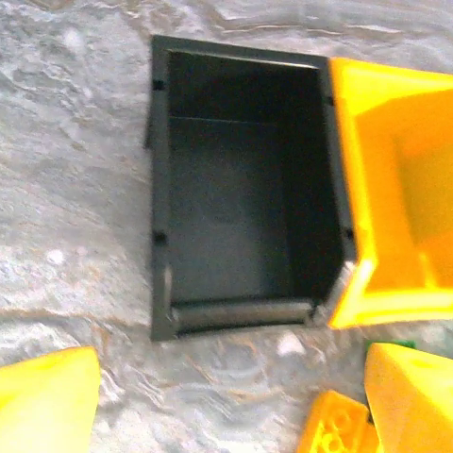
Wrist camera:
Operator: If the orange lego at pixel <339, 429> were pushed directly away from the centre of the photo, which way would it move in the image, left or right?
Robot: Right
Operator: Mirror this picture across its vertical midline: is the orange lego at pixel <339, 429> now left or right of centre?
Robot: Left
